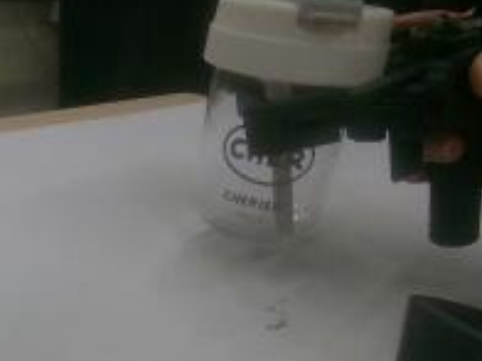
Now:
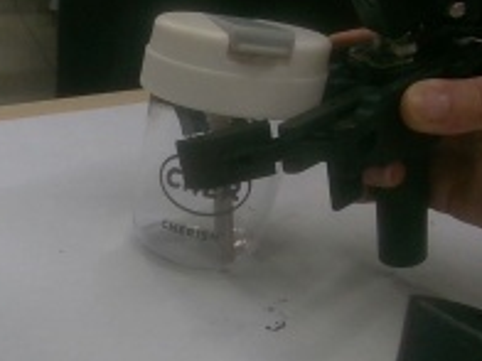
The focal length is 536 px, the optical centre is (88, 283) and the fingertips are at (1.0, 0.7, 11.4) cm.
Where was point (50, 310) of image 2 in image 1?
[58, 310]
